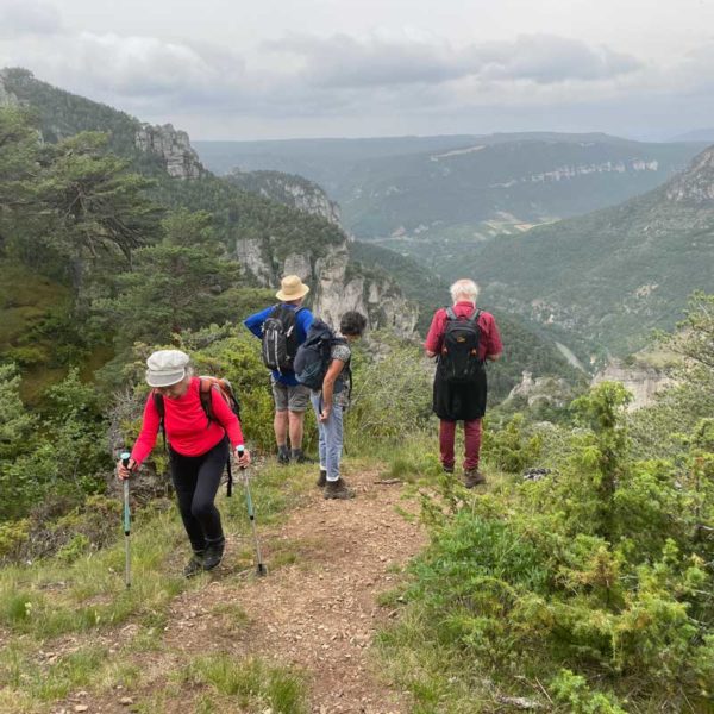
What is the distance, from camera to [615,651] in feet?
9.13

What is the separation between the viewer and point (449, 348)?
18.9 ft

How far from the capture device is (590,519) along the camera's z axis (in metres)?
3.41

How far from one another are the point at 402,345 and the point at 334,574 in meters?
6.52

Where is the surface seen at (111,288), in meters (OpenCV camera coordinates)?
(-11.68, -3.25, 28.05)

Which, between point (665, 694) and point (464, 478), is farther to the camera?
point (464, 478)

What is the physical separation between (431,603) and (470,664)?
0.45 metres

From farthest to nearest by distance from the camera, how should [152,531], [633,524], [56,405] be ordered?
1. [56,405]
2. [152,531]
3. [633,524]

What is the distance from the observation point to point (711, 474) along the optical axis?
11.6ft

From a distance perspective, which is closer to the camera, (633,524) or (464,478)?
(633,524)

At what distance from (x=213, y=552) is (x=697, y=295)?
7945 mm

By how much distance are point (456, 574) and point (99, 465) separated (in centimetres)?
1513

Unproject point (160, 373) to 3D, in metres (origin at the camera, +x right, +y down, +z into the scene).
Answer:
(-1.38, 0.11, 4.12)

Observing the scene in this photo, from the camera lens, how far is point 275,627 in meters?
4.03

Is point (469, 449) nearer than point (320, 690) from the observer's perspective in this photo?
No

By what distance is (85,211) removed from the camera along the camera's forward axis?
26312mm

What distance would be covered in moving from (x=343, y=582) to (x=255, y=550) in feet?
3.39

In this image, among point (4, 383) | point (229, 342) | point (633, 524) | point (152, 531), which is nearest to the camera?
point (633, 524)

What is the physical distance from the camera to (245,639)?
3908 mm

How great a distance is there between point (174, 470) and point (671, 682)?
360cm

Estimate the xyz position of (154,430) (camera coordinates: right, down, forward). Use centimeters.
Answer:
(-157, 57, 455)

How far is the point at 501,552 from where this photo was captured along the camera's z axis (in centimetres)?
347

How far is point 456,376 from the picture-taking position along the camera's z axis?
579cm
